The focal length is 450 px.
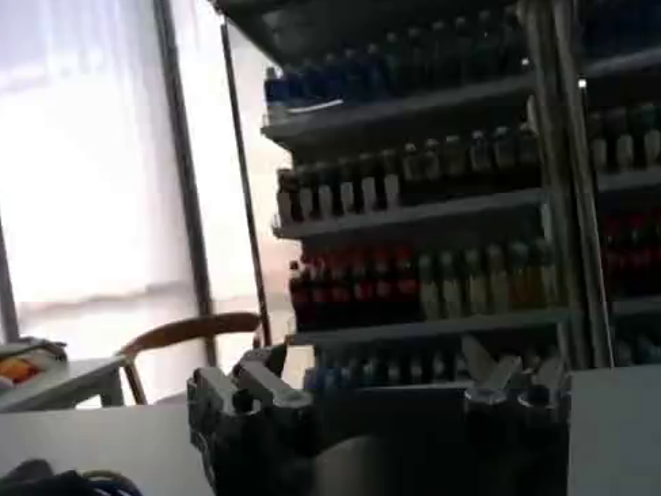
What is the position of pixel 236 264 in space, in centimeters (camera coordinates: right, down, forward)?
(-45.4, 8.1, 224.5)

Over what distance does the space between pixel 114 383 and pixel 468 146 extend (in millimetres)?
1229

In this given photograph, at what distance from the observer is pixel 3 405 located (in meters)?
0.953

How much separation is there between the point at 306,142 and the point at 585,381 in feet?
4.198

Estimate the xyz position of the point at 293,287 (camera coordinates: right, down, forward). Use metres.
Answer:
(-0.118, 0.130, 1.502)

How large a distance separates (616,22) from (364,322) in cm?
116.6

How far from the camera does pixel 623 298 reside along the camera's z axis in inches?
48.36

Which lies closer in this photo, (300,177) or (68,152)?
(300,177)

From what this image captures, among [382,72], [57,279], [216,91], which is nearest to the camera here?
[382,72]

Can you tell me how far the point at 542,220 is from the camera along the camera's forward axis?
158.9 cm

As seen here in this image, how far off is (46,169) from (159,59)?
34.34 inches

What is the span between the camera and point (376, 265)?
56.30 inches

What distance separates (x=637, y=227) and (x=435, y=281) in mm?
608

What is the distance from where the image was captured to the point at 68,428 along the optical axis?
74.4cm

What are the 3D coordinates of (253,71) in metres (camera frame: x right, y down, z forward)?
(-0.261, -0.601, 1.565)

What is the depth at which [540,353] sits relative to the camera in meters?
1.350

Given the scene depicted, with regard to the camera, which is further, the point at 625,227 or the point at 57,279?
the point at 57,279

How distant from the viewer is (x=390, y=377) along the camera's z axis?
1.411 meters

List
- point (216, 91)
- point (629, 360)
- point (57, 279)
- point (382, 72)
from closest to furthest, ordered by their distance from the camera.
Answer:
1. point (629, 360)
2. point (382, 72)
3. point (216, 91)
4. point (57, 279)

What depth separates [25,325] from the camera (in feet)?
8.598

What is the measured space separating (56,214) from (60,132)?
43.2 cm

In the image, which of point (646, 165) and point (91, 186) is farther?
point (91, 186)

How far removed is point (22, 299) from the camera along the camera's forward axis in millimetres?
2616
